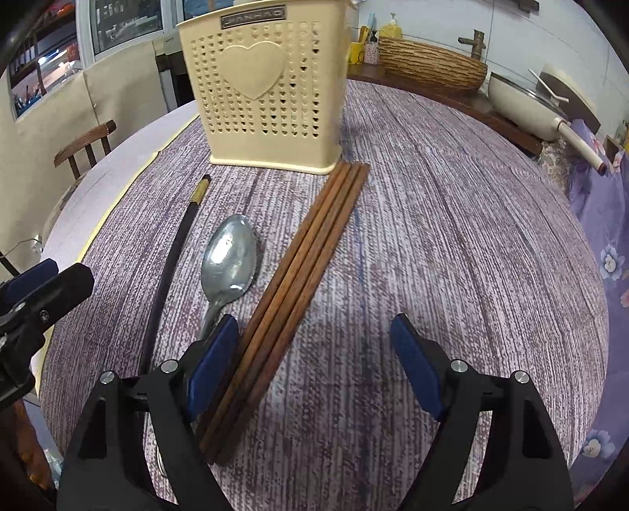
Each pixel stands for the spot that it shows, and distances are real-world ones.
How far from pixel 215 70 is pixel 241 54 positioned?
1.12 inches

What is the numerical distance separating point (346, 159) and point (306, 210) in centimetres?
8.7

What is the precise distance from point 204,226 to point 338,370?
0.136 meters

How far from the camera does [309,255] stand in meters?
0.147

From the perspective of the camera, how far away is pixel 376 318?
12.6cm

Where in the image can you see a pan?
(526, 102)

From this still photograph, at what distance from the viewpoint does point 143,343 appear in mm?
110

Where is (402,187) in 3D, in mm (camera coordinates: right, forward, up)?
(76, 197, 58)

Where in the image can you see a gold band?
[200,190]

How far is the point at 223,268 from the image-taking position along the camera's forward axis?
4.94 inches

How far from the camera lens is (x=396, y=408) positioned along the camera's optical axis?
0.311ft

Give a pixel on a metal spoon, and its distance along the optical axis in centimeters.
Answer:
(230,263), 12.7 centimeters

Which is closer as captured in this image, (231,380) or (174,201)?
(231,380)

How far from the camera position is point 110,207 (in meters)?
0.189

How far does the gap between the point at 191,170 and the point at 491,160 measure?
38.6 cm

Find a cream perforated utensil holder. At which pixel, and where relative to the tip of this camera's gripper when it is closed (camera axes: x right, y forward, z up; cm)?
(271, 90), offset (-3.5, 2.4, 16.2)

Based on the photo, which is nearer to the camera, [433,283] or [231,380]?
[231,380]

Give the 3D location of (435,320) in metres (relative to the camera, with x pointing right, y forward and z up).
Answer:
(0.069, 0.123, -0.039)

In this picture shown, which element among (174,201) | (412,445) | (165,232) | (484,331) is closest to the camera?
(412,445)

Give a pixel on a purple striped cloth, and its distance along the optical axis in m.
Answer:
(452, 236), 0.164 m

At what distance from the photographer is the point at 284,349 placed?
11.4 centimetres

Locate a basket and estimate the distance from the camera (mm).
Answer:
(429, 67), 466 mm

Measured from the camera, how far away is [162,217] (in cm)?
17.7
